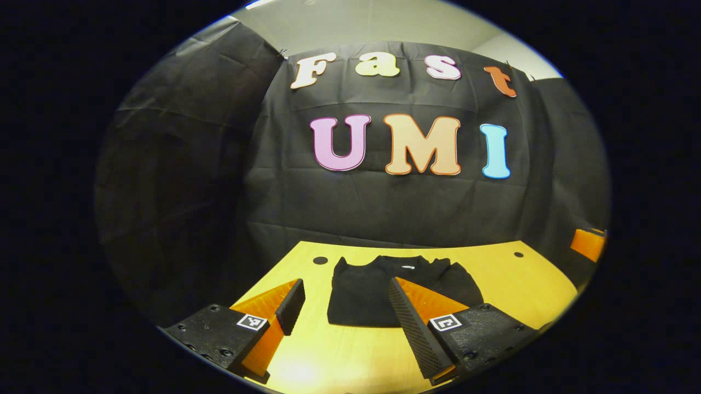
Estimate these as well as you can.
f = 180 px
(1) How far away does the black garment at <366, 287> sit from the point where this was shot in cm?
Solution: 38.6 cm
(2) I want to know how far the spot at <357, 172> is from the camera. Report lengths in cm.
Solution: 75.1 cm
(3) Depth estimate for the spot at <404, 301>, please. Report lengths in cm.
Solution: 9.5 cm
